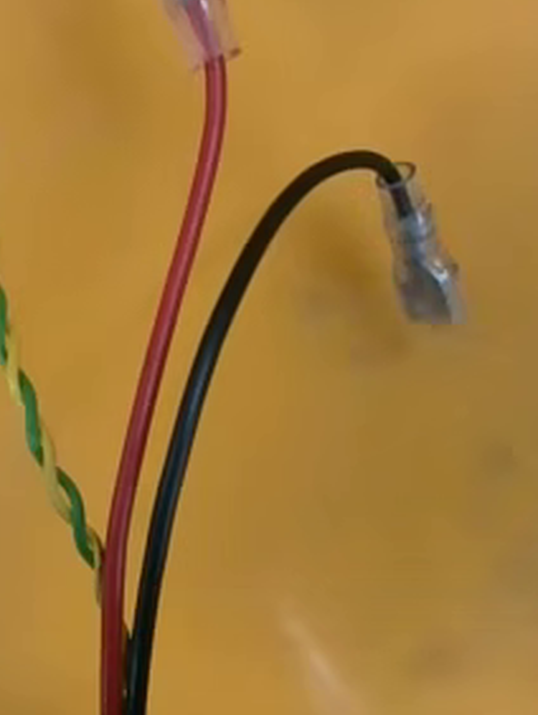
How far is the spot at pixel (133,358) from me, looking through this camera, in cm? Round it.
13 cm.

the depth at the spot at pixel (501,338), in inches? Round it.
5 in.

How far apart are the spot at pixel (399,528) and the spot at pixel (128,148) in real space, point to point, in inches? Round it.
3 in.

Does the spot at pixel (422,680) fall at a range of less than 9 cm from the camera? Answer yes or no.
No.

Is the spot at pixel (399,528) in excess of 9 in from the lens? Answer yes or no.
No.

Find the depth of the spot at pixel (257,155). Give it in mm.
123 mm.

